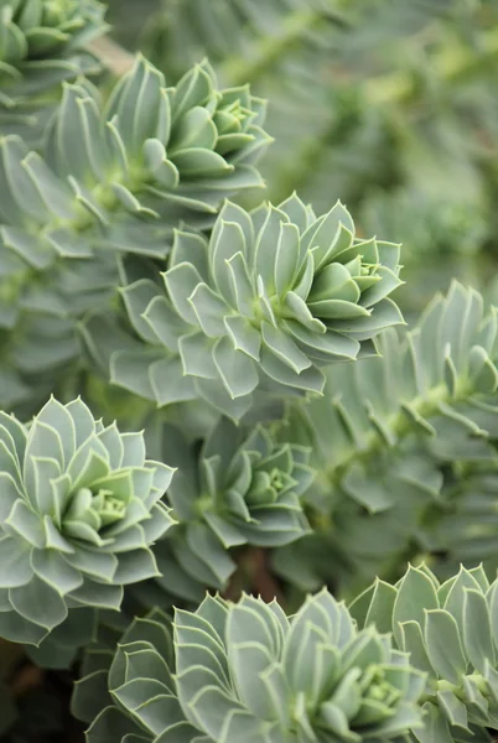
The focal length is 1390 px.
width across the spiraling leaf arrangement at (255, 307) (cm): 6
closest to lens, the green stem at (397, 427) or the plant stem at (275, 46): green stem
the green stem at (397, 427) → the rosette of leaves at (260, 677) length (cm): 12
